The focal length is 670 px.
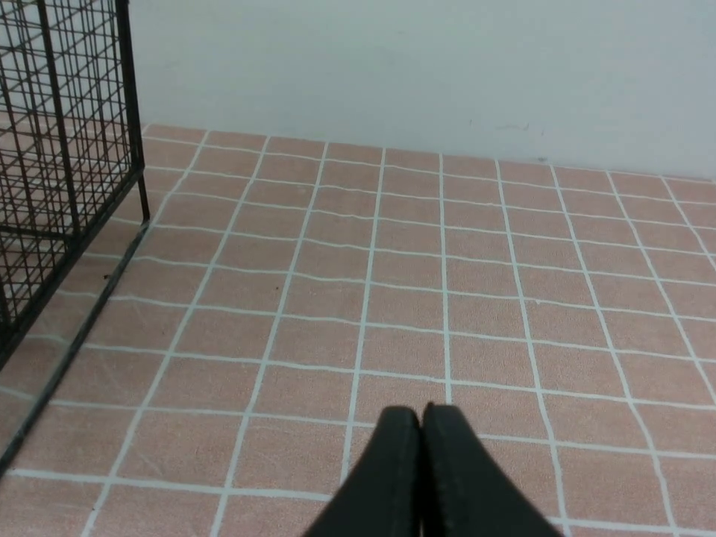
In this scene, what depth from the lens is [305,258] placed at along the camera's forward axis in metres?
0.446

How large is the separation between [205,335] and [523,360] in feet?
0.581

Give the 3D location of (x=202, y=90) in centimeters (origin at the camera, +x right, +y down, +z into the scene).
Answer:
(-12.7, -14.6, 57.1)

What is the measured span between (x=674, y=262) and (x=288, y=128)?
1.074 feet

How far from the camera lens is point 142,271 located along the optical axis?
0.431 m

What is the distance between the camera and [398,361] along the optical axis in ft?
1.200

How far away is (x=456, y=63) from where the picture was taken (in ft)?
1.756

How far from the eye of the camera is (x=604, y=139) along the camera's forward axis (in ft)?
1.847

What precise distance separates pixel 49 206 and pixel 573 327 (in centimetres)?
36.2

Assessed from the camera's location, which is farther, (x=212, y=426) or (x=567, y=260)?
(x=567, y=260)

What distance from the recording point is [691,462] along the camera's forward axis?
31.9cm

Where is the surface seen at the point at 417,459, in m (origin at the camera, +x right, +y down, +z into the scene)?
(0.008, 0.027, 0.093)

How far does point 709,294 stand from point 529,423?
0.190m

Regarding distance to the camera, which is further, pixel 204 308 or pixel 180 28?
pixel 180 28

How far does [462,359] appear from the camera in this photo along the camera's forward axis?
1.214ft

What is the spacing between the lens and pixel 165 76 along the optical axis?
0.566 m

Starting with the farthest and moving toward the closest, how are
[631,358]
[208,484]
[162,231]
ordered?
[162,231] > [631,358] > [208,484]

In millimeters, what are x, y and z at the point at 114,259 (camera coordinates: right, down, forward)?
(-152, -5, 437)

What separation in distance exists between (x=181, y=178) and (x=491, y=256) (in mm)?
246

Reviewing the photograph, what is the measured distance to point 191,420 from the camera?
1.082ft

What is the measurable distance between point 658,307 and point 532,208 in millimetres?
131

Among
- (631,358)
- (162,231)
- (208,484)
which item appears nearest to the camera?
(208,484)

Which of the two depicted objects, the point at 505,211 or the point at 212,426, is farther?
the point at 505,211
